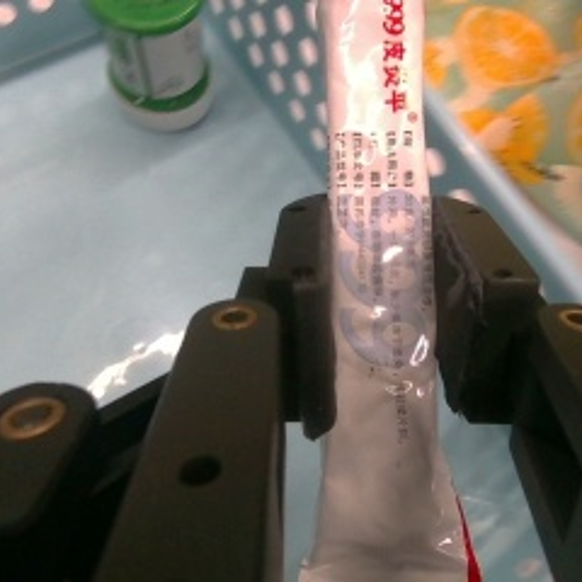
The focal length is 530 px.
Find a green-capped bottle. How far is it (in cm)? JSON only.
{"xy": [149, 56], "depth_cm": 18.2}
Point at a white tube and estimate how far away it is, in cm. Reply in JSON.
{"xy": [377, 110], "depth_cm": 9.3}
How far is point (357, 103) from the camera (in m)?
0.093
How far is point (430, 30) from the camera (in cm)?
25.0
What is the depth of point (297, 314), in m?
0.083
